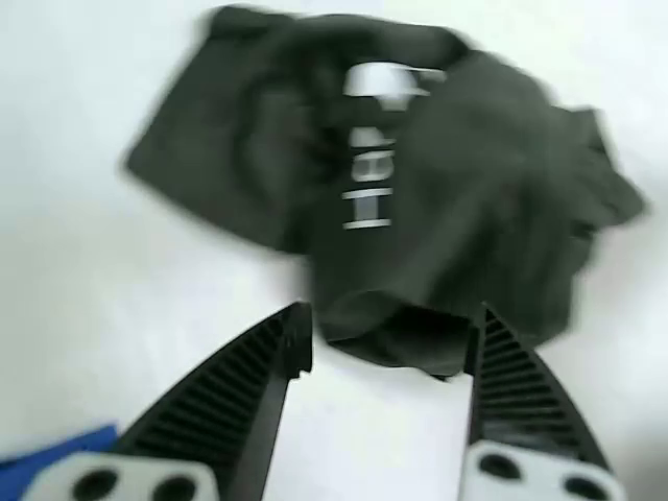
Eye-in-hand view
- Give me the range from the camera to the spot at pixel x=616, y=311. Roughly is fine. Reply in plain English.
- It's roughly 26 cm from the lens.
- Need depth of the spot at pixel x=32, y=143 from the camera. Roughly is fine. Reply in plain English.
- Somewhere near 27 cm.
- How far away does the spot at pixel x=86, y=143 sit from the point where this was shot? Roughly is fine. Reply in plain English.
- Estimated at 27 cm.
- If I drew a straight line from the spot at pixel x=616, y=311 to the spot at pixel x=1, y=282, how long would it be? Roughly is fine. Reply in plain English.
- 36 cm or so.
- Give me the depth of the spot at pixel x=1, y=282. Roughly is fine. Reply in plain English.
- 29 cm or so.
